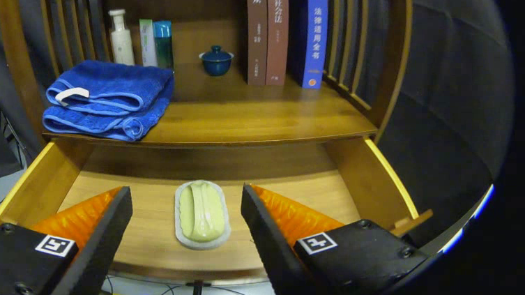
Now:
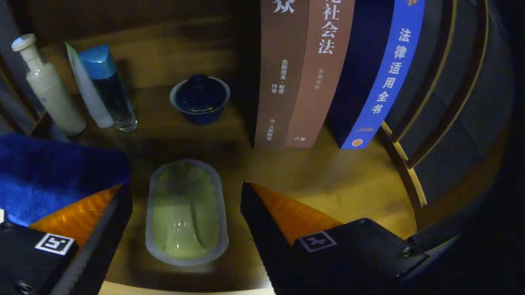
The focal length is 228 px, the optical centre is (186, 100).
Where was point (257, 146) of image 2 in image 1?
[250, 82]
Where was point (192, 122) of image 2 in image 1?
[210, 74]
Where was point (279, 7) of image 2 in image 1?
[254, 0]
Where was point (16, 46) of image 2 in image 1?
[111, 13]
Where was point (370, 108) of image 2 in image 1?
[311, 54]
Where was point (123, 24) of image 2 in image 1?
[173, 18]
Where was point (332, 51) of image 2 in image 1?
[281, 21]
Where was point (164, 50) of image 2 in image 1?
[194, 37]
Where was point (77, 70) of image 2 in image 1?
[146, 32]
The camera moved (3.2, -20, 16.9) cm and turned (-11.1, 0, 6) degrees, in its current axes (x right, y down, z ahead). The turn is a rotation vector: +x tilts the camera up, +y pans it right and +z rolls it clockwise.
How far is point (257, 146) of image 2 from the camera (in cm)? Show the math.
In image 1: (250, 82)
Lens distortion: too large to triangulate
Estimated depth ≈ 25.0 cm
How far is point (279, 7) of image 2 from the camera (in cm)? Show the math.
In image 1: (254, 0)
Lens distortion: too large to triangulate
Estimated depth ≈ 13.5 cm
